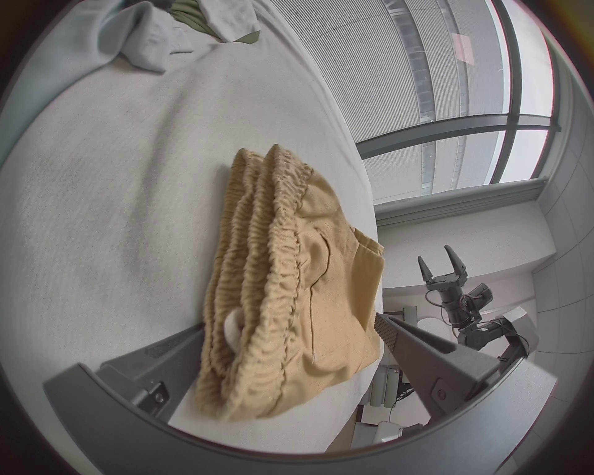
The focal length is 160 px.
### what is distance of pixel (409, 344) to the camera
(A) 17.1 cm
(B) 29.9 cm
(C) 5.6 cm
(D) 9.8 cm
C

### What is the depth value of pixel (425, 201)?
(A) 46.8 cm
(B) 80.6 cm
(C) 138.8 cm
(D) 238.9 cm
C

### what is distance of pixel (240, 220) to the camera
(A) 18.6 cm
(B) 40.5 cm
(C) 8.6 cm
C

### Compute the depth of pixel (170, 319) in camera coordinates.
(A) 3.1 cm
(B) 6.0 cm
B

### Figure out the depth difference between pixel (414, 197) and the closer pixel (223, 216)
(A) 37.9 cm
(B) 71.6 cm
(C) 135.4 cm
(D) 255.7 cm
C

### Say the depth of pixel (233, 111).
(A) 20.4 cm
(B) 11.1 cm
B

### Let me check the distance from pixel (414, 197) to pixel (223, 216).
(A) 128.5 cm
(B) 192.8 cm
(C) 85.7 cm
B

